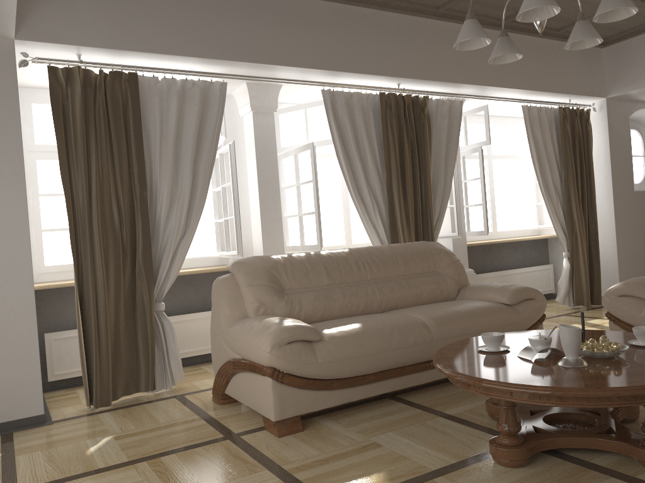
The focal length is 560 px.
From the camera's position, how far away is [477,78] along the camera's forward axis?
5.24 m

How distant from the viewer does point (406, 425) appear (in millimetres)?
2842

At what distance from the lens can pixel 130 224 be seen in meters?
3.78

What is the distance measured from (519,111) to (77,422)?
5.66 meters

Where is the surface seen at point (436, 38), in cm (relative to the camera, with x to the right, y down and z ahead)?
(102, -182, 499)

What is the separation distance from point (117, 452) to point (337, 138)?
2.90 m

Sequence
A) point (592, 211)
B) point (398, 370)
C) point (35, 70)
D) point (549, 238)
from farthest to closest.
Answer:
point (549, 238) > point (592, 211) > point (35, 70) > point (398, 370)

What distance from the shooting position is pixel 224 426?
3049 mm

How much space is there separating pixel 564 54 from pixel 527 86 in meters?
0.72

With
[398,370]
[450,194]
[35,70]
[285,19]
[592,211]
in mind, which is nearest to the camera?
[398,370]

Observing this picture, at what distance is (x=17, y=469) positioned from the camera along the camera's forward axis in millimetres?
2645

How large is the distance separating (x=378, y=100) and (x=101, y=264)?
8.78 ft

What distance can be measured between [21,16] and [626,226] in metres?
6.17

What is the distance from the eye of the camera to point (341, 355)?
2.96 meters

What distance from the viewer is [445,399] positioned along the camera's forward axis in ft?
10.6

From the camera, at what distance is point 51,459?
2.74m

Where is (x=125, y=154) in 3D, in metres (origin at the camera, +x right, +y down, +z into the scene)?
(-1.32, -0.58, 3.72)

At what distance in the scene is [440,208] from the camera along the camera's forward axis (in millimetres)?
5238

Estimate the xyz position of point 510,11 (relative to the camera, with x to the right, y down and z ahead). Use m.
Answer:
(1.70, -2.09, 5.05)

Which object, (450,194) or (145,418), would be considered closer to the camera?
(145,418)

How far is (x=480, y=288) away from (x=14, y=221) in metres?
3.05

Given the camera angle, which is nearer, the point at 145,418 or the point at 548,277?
the point at 145,418

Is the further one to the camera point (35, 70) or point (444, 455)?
point (35, 70)
